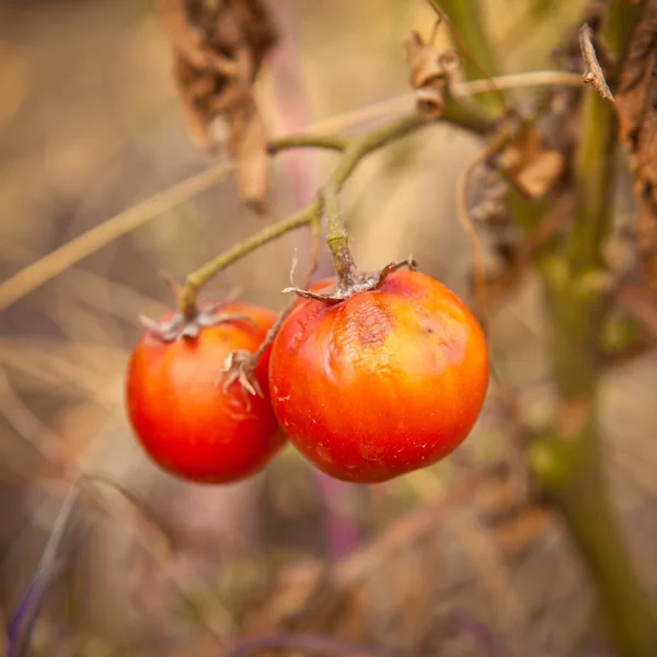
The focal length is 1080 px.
How far off is the green vine stem at x=311, y=209 from whoever took this picture? Answer in inches. Answer in a sentence.
The green vine stem at x=311, y=209 has a depth from the camera of 10.0 inches.
How far away from the viewer does the withered leaf at x=429, y=75 sit? Answer in inches. Answer in a sentence.
Seen from the camera, the withered leaf at x=429, y=75 lies at a depth of 10.6 inches.
Which of the ripe tomato at x=379, y=377 and the spot at pixel x=419, y=73 is the camera farther from? Answer in a sentence.
Between the ripe tomato at x=379, y=377 and the spot at pixel x=419, y=73, the greater distance from the camera belongs to the spot at pixel x=419, y=73.
